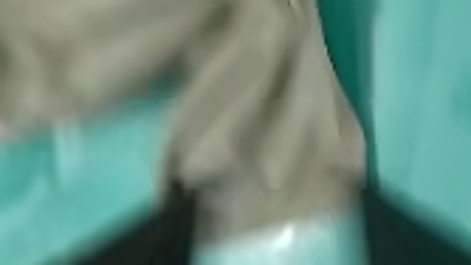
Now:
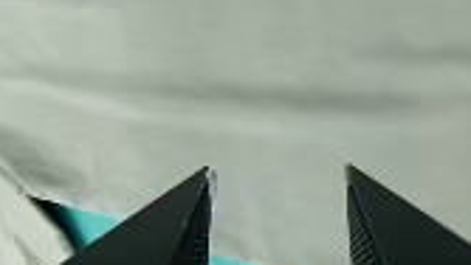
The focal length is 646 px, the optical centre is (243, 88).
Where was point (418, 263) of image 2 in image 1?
on the gripper
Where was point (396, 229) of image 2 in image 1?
on the gripper
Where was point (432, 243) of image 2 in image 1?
on the gripper
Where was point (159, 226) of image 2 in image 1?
on the gripper
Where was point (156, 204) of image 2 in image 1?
on the gripper
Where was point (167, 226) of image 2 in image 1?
on the gripper
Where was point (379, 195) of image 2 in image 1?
on the gripper
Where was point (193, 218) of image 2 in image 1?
on the gripper
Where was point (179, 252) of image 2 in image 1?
on the gripper
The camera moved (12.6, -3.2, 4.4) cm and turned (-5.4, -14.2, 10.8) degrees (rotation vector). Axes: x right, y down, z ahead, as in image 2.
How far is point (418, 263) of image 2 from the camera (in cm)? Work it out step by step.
In image 1: it moves with the camera, so can't triangulate
Estimated depth ≈ 12.0 cm
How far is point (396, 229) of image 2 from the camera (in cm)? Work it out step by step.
In image 1: it moves with the camera, so can't triangulate
Estimated depth ≈ 13.3 cm
